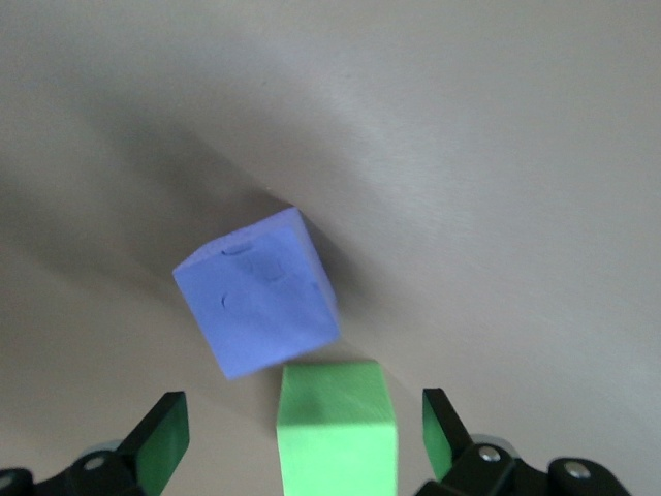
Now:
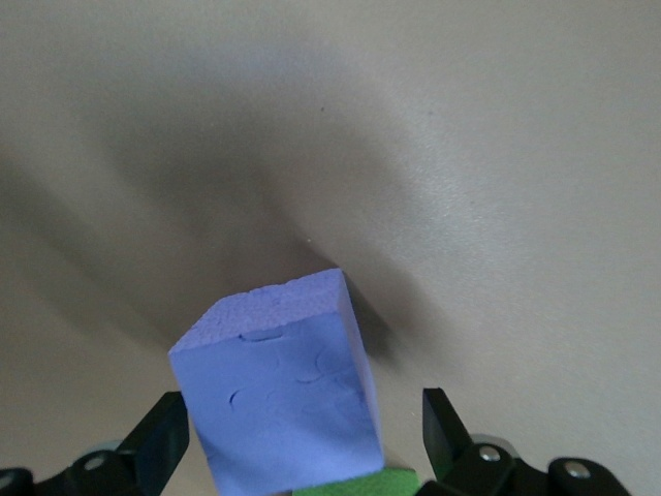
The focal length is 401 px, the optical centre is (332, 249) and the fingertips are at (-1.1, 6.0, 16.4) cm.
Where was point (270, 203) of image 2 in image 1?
[233, 163]
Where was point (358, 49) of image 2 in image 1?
[286, 32]
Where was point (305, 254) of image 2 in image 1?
[267, 202]
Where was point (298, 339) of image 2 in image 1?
[264, 248]
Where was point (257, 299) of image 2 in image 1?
[234, 235]
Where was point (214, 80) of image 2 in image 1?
[175, 69]
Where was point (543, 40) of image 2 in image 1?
[428, 10]
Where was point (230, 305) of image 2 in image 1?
[214, 243]
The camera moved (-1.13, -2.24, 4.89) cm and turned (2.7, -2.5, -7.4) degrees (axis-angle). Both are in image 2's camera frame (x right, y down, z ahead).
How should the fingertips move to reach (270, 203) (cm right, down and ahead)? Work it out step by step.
Match in image 1: (233, 163)
Lens distortion: small
With the camera's turn undone = (233, 163) rotated by (-2.7, 2.5, 7.4) degrees = (263, 173)
Disparity in y = 173 - 203 = -30 px
Pixels from centre = 173 - 249 = -76 px
Depth = (focal length × move down - pixels from centre × move ahead) / disparity = (401 × (-2.24) - (-76) × 4.89) / (-30) = (-898.24 - (-371.64)) / (-30) = -526.6 / (-30) = 17.6 cm
Right of the camera = (x - centre x) × depth / focal length = (270 - 332) × 17.6 / 401 = -2.7 cm
Down from the camera = (y - centre y) × depth / focal length = (203 - 249) × 17.6 / 401 = -2.0 cm
Offset = (right, down, depth) - fingertips = (-2.7, -2.0, 17.6) - (-1.1, 6.0, 16.4) = (-1.6, -8.0, 1.2) cm
Would closing now pinch that exact spot? no
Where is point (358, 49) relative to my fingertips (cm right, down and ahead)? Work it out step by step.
Match in image 1: (286, 32)
Lens distortion: small
With the camera's turn undone = (286, 32) rotated by (-2.7, 2.5, 7.4) degrees = (331, 53)
Disparity in x = 331 - 358 = -27 px
Pixels from centre = 331 - 332 = -1 px
Depth = (focal length × move right - pixels from centre × move ahead) / disparity = (401 × (-1.13) - (-1) × 4.89) / (-27) = (-453.13 - (-4.89)) / (-27) = -448.24 / (-27) = 16.6 cm
Right of the camera = (x - centre x) × depth / focal length = (358 - 332) × 16.6 / 401 = 1.1 cm
Down from the camera = (y - centre y) × depth / focal length = (49 - 249) × 16.6 / 401 = -8.3 cm
Offset = (right, down, depth) - fingertips = (1.1, -8.3, 16.6) - (-1.1, 6.0, 16.4) = (2.2, -14.3, 0.2) cm
Would closing now pinch that exact spot? no
